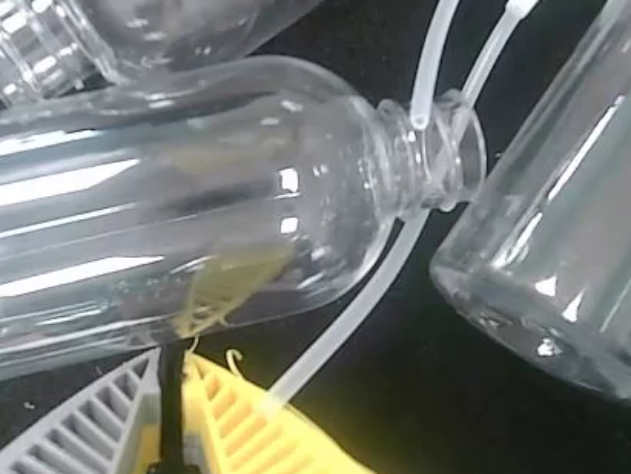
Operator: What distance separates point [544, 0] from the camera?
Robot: 15.2 cm
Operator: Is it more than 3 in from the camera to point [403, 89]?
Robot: yes
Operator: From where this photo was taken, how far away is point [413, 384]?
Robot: 14.1 cm
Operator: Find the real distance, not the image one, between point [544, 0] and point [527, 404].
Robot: 8.2 cm
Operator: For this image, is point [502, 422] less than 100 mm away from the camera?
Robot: no
